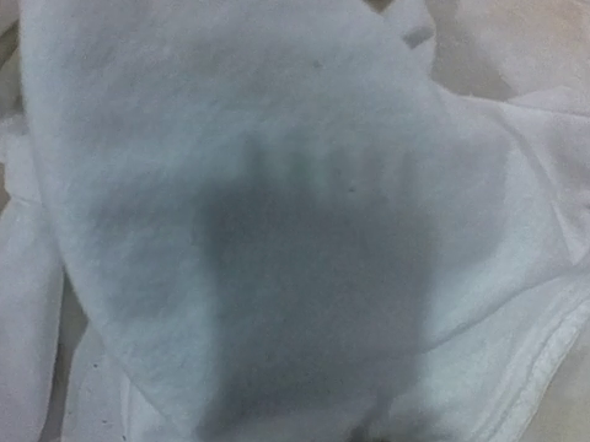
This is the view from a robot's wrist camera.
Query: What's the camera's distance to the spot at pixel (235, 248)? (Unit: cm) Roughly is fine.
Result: 8 centimetres, roughly.
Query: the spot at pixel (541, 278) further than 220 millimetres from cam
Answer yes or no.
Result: No
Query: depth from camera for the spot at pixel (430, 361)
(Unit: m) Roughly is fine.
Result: Its depth is about 0.10 metres.
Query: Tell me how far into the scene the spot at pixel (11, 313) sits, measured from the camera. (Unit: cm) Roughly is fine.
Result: Maybe 11 centimetres.
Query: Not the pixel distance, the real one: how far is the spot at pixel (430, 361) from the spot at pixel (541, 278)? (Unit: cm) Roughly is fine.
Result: That's roughly 4 centimetres.
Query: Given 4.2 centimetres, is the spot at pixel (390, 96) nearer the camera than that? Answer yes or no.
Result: No
